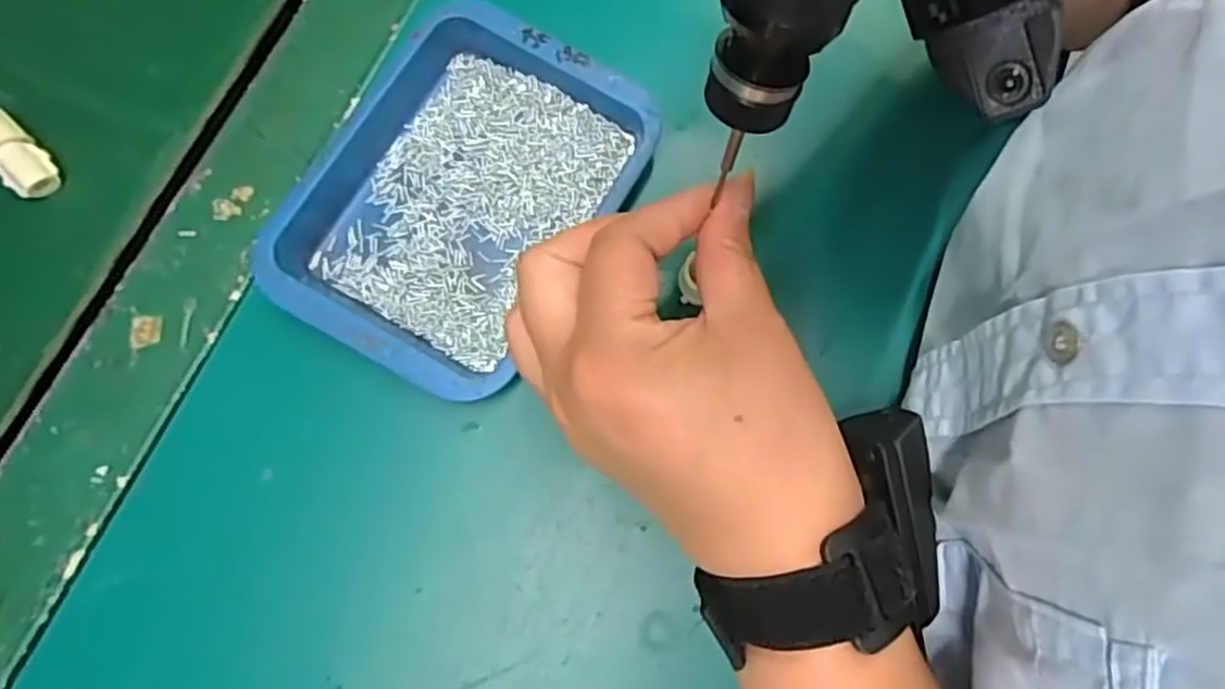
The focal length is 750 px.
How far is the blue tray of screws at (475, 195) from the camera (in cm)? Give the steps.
Endpoints: (555, 38), (351, 350)
Real size ≈ 16.2 cm
Size in pixels = √((555 - 351)² + (350 - 38)²) = 373 px
Distance from the camera = focal length · real size / size in pixels = 750 · 16.2 / 373 = 32.6 cm
